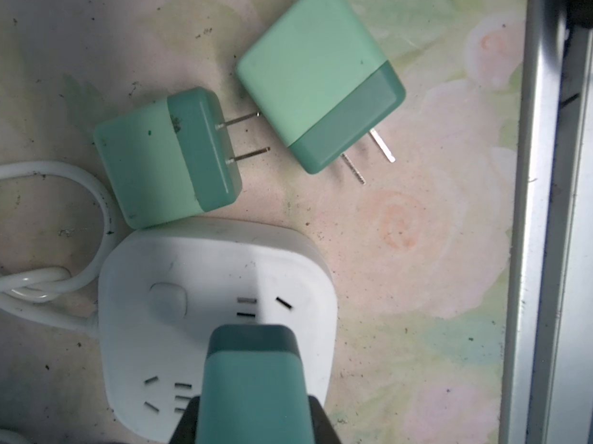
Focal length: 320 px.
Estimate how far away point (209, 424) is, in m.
0.07
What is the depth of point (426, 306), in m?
0.15
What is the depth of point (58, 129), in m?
0.14
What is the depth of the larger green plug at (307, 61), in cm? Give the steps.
Physical size ≈ 4.5 cm
Edges: (277, 21), (363, 135)
Size in pixels = √((363 − 277)² + (135 − 21)²) = 143 px
Depth = focal length × physical size / size in pixels = 320 × 4.5 / 143 = 10.1 cm
